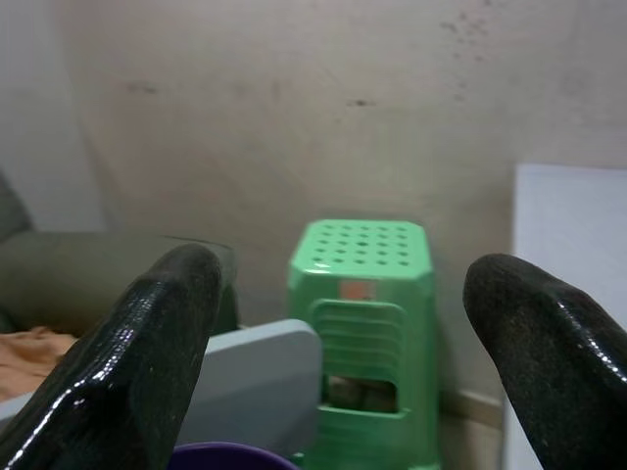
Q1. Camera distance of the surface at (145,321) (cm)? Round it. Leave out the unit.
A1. 7

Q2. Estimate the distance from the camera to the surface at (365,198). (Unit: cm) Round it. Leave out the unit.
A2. 101

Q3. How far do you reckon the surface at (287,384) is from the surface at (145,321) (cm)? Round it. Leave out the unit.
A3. 48

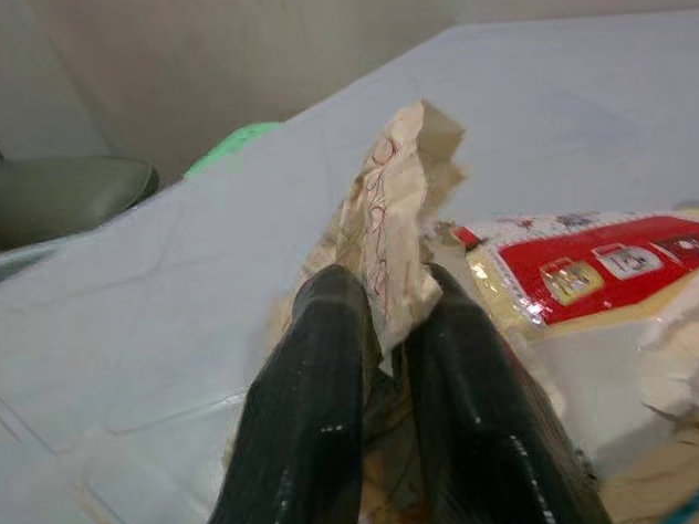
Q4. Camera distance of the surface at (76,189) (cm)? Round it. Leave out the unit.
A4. 91

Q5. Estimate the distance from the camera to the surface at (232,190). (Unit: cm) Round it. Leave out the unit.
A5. 35

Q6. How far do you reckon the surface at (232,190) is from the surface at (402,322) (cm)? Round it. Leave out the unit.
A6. 31

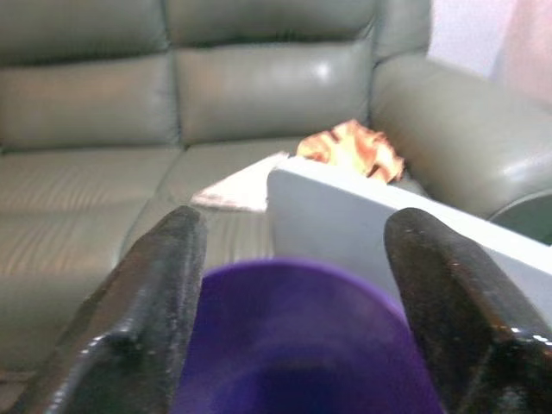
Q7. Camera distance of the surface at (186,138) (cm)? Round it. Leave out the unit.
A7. 98

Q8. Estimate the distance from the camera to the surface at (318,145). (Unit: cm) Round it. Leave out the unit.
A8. 83

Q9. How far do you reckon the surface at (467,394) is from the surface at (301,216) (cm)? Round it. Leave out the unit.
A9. 38

